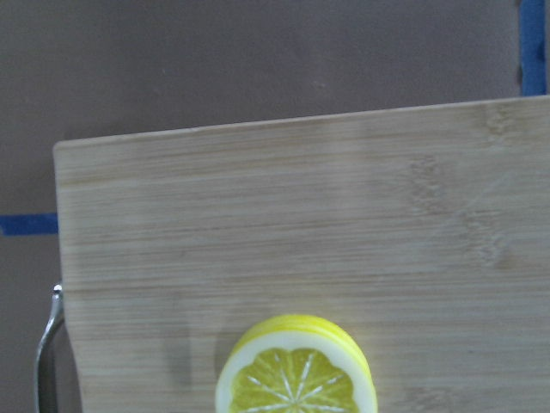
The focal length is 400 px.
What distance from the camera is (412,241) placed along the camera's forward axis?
15.8 cm

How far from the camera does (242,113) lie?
18.2cm

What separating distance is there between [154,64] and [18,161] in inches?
3.27

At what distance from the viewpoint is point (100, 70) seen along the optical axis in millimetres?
189

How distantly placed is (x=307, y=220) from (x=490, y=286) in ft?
0.25

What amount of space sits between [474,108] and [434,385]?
0.11 meters

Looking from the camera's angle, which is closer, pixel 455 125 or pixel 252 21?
pixel 455 125

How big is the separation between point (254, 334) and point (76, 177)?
0.10 m

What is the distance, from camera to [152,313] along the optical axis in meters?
0.17

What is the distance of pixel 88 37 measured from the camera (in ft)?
0.62

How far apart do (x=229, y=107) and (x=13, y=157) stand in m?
0.11

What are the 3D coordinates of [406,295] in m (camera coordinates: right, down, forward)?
(0.052, 0.036, 0.159)

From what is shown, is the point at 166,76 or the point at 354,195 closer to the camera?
the point at 354,195

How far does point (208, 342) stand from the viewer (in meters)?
0.17

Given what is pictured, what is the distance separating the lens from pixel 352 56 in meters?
0.18

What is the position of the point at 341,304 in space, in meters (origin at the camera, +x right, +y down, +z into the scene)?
(0.027, 0.040, 0.162)

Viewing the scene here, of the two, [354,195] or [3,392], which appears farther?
[3,392]

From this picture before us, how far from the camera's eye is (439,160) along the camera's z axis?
156 millimetres

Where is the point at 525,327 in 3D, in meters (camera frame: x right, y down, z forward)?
(0.097, 0.048, 0.154)

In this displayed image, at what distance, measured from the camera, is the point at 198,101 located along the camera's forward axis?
184 millimetres

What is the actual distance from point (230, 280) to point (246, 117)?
0.242 feet
